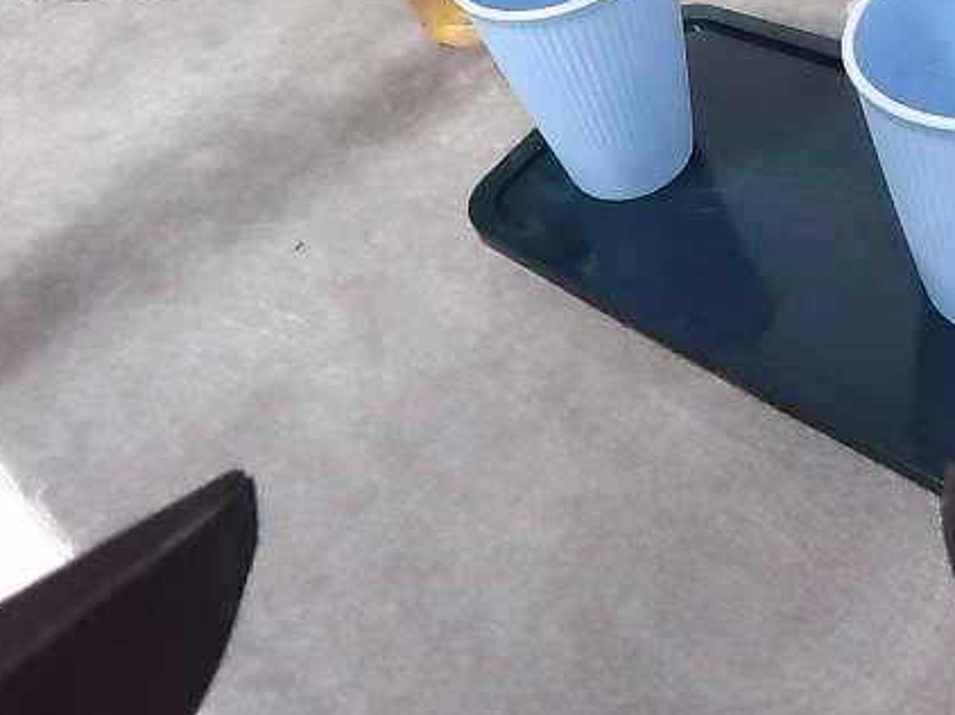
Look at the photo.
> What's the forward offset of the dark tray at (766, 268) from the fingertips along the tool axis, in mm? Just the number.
249
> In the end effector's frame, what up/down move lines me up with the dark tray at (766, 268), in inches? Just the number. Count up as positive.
-2.8
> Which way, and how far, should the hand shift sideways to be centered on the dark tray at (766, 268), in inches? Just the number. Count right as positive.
2.4
